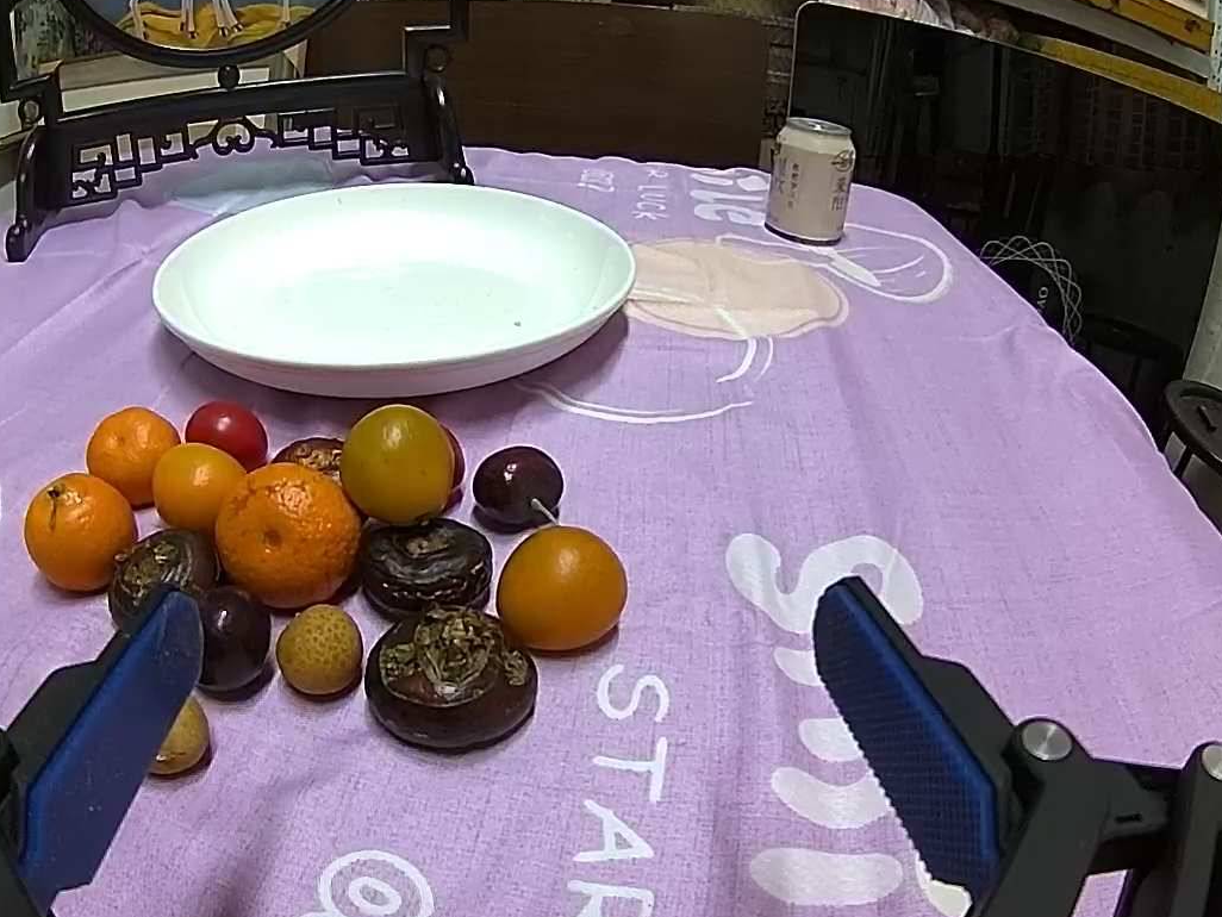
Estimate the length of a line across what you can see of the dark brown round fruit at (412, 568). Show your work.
Actual span ≈ 3.9 cm
Opposite edges: (359, 573), (491, 562)
Apparent span = √((491 − 359)² + (573 − 562)²) = 132 px
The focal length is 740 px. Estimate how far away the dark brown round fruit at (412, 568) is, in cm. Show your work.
Depth = focal length × actual span / apparent span = 740 × 3.9 / 132 = 21.9 cm
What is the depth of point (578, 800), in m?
0.164
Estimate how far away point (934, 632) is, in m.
0.203
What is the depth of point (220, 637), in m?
0.178
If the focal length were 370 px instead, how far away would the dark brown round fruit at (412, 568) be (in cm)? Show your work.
Depth = focal length × actual span / apparent span = 370 × 3.9 / 132 = 10.9 cm
